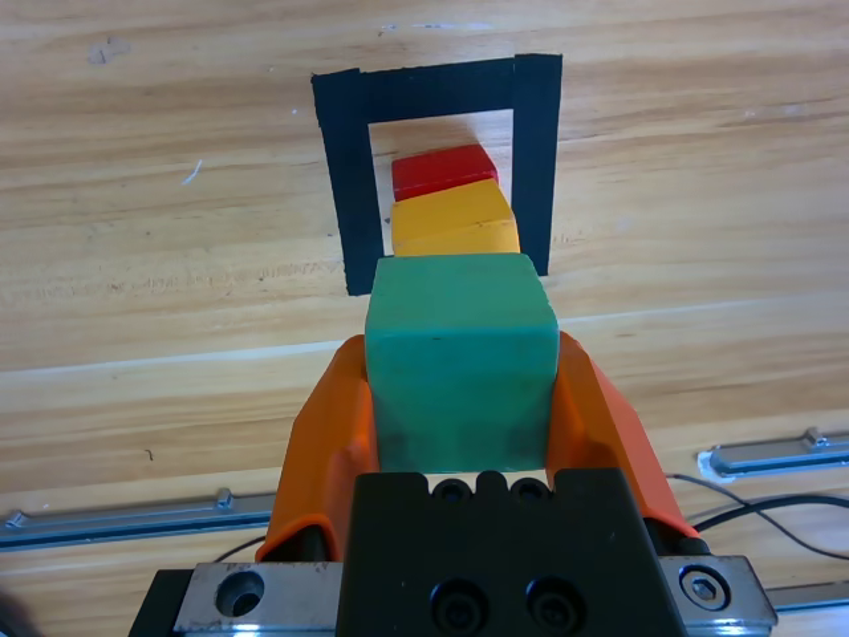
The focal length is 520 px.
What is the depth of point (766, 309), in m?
0.288
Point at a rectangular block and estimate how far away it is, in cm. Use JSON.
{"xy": [460, 328], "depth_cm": 10.6}
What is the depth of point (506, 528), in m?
0.069
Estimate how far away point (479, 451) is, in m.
0.122
